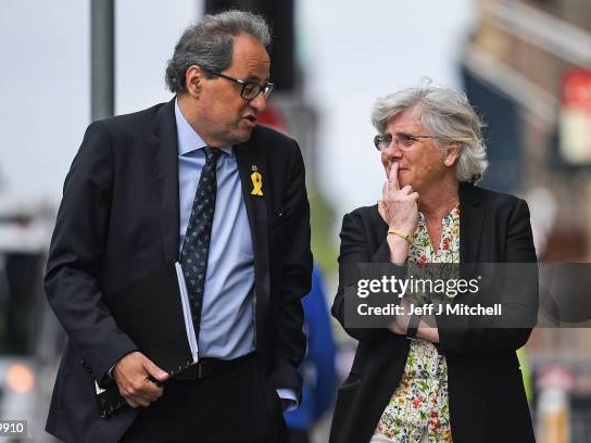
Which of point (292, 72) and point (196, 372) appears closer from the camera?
point (196, 372)

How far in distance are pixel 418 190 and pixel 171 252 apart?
2.53 feet

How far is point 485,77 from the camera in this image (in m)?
50.1

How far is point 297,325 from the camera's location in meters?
8.92

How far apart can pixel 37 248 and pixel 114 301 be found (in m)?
22.6

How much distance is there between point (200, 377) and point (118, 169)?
0.64 metres

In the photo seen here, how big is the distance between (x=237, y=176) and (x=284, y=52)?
327 inches

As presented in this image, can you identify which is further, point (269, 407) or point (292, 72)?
point (292, 72)

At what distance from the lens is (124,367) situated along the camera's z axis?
26.6 ft

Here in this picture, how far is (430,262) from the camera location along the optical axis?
8501 millimetres

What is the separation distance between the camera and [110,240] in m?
8.42

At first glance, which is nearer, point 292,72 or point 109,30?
point 109,30

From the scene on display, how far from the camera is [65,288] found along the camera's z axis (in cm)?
825

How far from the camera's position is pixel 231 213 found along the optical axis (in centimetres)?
865

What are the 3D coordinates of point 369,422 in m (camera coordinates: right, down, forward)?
(0.21, 0.57, 8.31)

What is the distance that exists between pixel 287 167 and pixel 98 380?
1.15 m

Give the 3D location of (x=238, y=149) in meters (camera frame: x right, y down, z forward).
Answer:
(-0.17, -0.22, 8.86)

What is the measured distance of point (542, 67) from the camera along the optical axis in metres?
50.0

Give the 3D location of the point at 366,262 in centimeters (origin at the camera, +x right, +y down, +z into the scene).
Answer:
(20, 12, 843)

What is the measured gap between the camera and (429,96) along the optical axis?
28.0ft

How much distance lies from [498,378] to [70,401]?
1.23 metres
